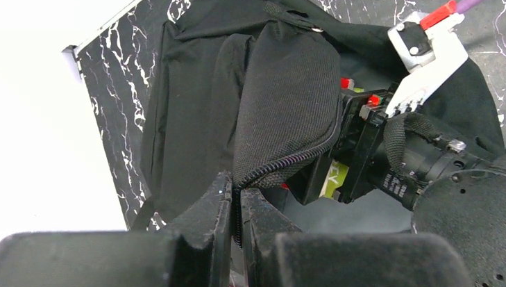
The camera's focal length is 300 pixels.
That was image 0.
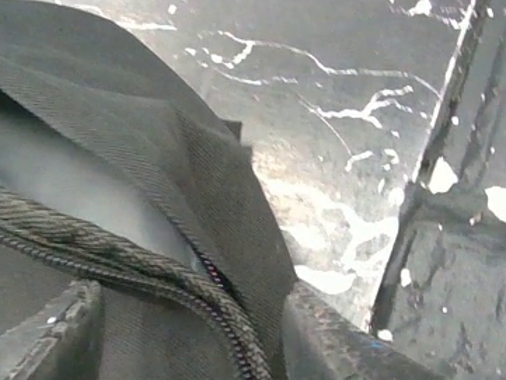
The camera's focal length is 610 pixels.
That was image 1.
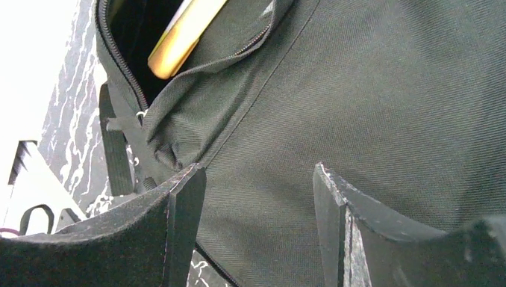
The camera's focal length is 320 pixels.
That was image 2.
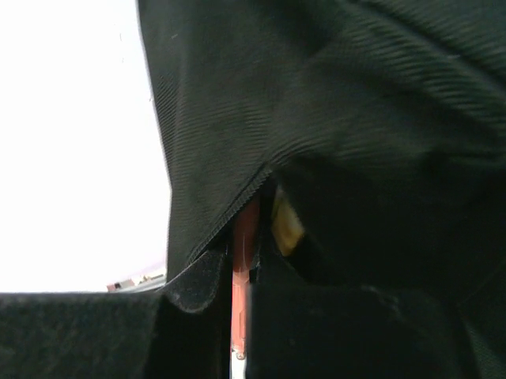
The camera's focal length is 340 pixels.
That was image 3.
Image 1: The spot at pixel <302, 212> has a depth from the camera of eleven inches.
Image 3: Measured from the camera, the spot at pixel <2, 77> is nineteen inches away.
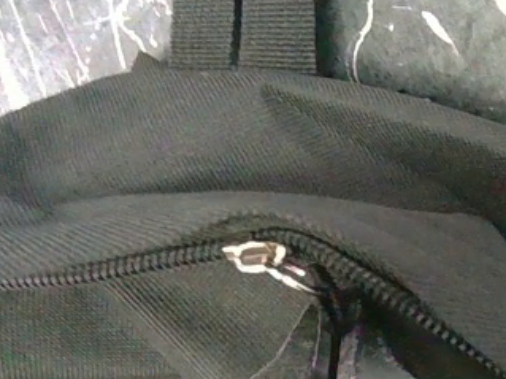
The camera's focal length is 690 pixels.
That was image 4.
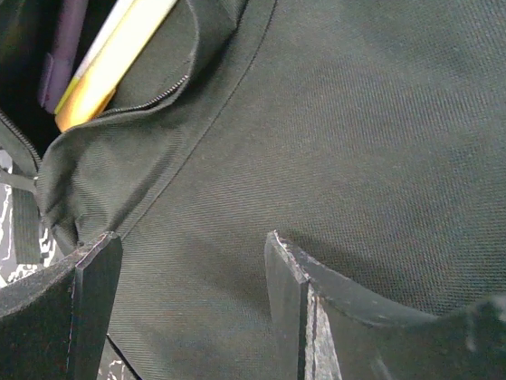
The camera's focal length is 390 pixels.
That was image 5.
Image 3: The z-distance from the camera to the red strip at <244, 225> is five inches.
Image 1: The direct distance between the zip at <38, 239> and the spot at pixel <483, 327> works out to seven inches.
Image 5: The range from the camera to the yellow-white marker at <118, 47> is nine inches.
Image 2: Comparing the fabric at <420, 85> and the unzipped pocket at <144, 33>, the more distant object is the unzipped pocket.
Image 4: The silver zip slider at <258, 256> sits five inches from the camera.
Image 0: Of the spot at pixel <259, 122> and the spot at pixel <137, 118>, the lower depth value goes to the spot at pixel <259, 122>.
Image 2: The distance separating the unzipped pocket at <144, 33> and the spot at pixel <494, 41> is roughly ten inches.
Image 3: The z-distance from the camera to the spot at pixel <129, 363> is one inch.
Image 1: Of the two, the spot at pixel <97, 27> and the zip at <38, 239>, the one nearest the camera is the zip at <38, 239>.
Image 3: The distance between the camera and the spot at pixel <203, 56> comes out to four inches.
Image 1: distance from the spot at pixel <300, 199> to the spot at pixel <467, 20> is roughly four inches
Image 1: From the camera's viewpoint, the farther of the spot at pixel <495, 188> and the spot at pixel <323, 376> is the spot at pixel <495, 188>.
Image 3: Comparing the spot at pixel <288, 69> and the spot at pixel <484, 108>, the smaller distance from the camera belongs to the spot at pixel <484, 108>.
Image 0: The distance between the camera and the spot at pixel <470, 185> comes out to six inches.
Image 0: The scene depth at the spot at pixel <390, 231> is thirteen inches.
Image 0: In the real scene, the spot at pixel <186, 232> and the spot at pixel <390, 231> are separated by thirteen inches, point to point.
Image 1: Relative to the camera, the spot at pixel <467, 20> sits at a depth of eleven inches.
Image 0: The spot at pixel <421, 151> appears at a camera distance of eight inches.
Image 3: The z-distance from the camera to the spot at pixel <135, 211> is twenty-eight inches.
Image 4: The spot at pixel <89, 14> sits ten inches from the camera.
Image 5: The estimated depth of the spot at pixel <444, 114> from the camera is six inches.
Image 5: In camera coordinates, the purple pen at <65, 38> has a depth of ten inches.
